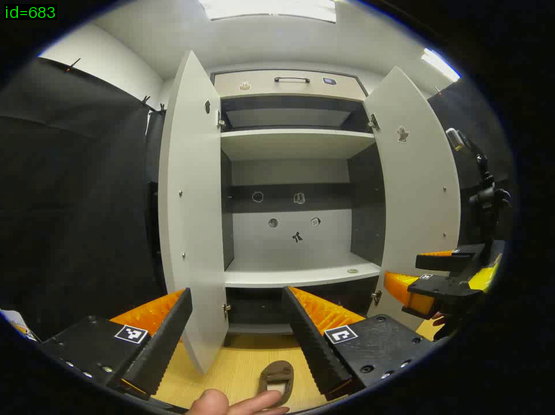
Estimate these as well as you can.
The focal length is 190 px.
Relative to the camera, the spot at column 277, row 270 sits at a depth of 506 mm.
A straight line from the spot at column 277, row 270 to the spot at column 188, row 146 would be 436 mm long.
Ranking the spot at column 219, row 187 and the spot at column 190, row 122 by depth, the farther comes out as the spot at column 219, row 187.
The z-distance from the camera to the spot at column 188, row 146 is 224 mm.
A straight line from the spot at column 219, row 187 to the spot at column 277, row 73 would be 458 mm long.
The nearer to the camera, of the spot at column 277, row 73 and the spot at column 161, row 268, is the spot at column 277, row 73.
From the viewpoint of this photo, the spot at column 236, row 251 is 662 mm away.
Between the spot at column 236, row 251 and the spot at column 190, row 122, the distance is 551 mm.
